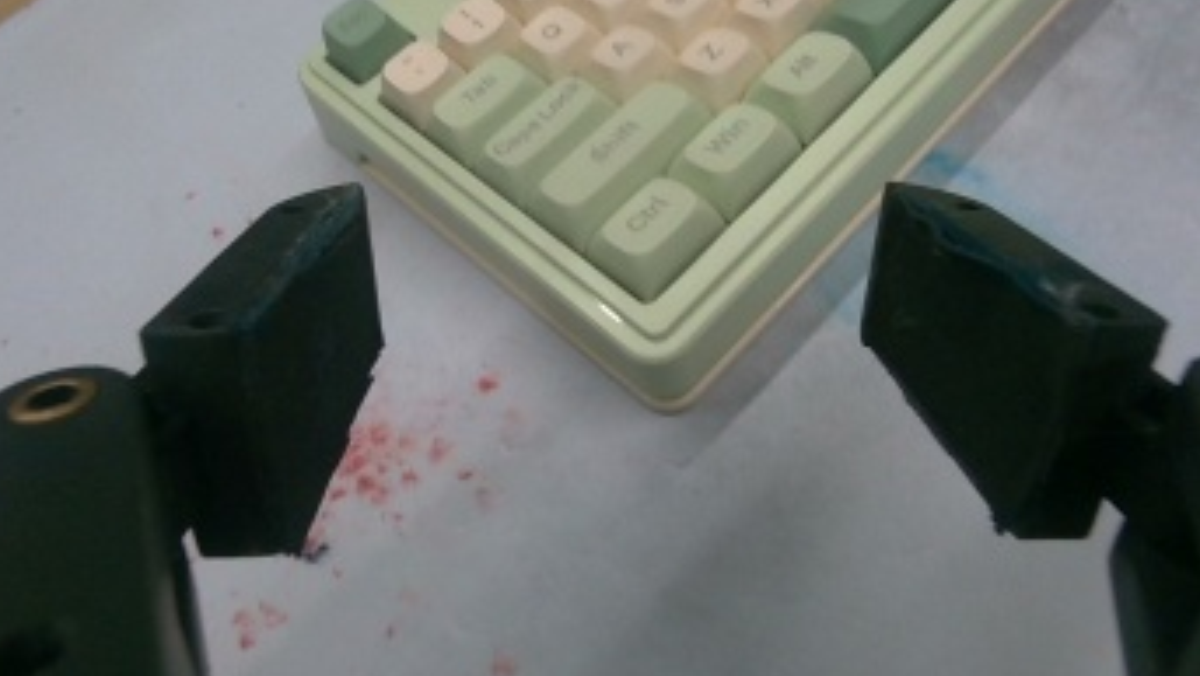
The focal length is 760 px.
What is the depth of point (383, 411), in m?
0.173
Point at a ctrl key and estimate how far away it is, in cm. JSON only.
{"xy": [662, 225], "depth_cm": 14.3}
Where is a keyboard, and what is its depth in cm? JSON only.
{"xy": [680, 47], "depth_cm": 17.1}
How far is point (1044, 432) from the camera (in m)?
0.078
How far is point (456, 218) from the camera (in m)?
0.174
